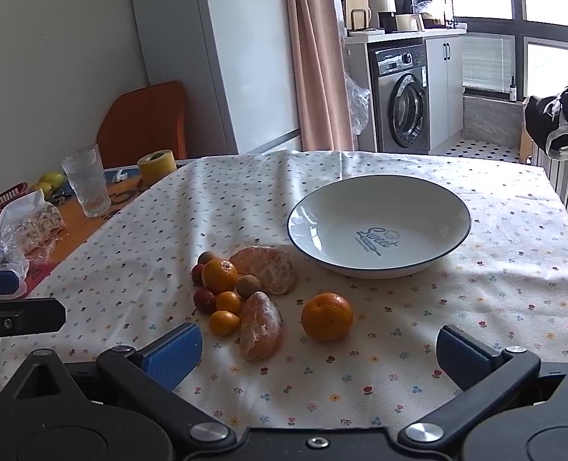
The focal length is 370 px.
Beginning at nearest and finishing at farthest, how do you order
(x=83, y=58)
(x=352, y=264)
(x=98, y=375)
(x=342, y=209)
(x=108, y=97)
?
(x=98, y=375) < (x=352, y=264) < (x=342, y=209) < (x=83, y=58) < (x=108, y=97)

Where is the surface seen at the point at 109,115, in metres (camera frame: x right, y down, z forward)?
(-0.746, -0.485, 1.378)

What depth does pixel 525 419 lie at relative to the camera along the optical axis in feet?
0.164

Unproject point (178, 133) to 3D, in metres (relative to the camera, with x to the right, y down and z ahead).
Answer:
(-0.377, -0.341, 1.226)

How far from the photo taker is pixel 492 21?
6.928 ft

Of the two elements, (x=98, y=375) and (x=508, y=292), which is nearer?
(x=98, y=375)

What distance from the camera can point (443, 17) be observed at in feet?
7.284

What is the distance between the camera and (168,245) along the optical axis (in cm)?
49.8

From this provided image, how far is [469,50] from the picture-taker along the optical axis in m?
2.379

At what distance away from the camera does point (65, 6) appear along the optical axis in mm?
1081

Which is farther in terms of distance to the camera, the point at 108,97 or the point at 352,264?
the point at 108,97

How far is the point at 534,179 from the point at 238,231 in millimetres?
473

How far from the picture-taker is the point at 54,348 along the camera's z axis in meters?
0.352

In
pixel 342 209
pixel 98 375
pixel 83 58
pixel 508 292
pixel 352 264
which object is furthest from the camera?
pixel 83 58

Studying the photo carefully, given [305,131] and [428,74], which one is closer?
[305,131]

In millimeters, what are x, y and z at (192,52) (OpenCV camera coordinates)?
(-334, -627, 1161)

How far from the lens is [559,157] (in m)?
0.965

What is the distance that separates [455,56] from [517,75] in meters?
0.523

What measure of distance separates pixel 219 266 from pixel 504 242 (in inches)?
12.73

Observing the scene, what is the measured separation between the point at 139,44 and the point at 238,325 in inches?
58.95

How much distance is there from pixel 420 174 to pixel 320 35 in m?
0.998

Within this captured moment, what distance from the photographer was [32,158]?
1.183 m

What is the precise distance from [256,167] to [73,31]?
1.162 meters
